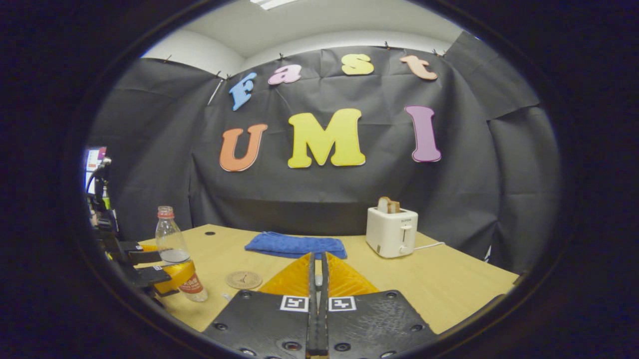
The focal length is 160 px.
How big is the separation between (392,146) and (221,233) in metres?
0.920

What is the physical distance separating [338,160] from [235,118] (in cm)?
70.7

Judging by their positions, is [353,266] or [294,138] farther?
[294,138]

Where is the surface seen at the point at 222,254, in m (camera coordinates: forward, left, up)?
(0.438, 0.342, -0.285)

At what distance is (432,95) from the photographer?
523mm

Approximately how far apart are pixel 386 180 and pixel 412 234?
0.290 metres

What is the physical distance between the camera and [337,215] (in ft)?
2.223

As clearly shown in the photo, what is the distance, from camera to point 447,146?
0.514m

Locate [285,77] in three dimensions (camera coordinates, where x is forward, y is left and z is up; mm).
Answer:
(782, 214, 743)

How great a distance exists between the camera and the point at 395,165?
60.7 cm

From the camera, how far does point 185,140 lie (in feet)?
2.383

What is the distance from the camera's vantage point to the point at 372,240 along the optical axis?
0.535 metres

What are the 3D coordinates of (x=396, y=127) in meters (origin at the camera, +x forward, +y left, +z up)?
(0.605, -0.330, 0.268)

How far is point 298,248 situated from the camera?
1.658 ft

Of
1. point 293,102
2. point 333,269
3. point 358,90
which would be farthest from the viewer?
point 293,102

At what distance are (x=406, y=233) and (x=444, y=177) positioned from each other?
0.356 metres

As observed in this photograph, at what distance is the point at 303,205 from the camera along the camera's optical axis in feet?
2.282

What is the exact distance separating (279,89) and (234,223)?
2.949 ft

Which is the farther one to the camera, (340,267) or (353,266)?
(353,266)

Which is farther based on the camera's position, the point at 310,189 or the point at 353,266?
the point at 310,189

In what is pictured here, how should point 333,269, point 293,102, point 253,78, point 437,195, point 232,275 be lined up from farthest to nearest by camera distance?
point 253,78 → point 293,102 → point 437,195 → point 232,275 → point 333,269

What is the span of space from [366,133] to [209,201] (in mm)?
943

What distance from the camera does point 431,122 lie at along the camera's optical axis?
538 mm
